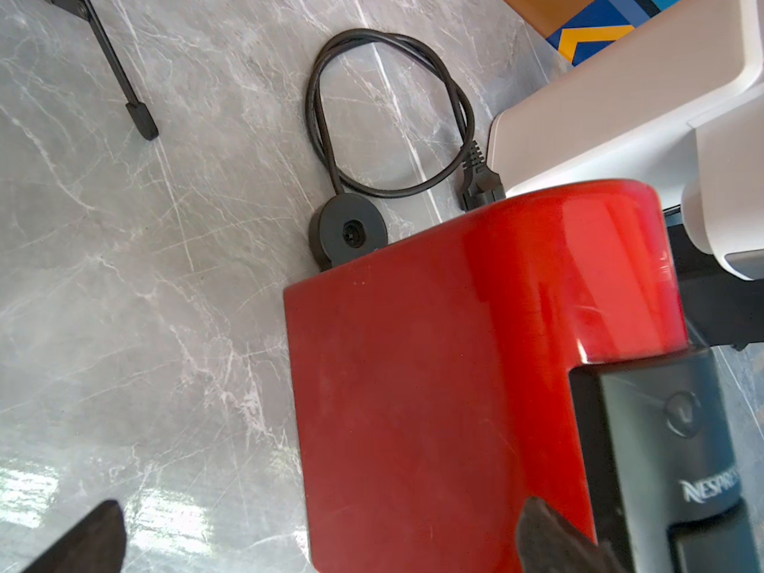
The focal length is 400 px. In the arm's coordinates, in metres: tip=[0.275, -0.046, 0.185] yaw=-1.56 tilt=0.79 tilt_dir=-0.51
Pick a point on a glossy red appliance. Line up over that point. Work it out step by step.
Glossy red appliance: pixel (441, 336)
Where the gripper would land: (199, 434)
Offset right in the picture ≈ 0.070 m
Offset up in the picture ≈ 0.047 m
Picture right, in the arm's axes = (cos(yaw), sin(yaw)) = (cos(-1.56), sin(-1.56)) = (0.011, -1.000)
Picture up, in the arm's axes = (-sin(yaw), cos(yaw)) = (1.000, 0.011)
Move = offset right × picture right + offset up × picture up = 0.070 × (0.011, -1.000) + 0.047 × (1.000, 0.011) = (0.048, -0.069) m
New position = tip + move = (0.275, -0.046) + (0.048, -0.069) = (0.323, -0.115) m
Distance to move = √(0.048² + (-0.069)²) = 0.084 m
Lined up already (within 0.02 m)? 0.084 ≥ 0.02, so no
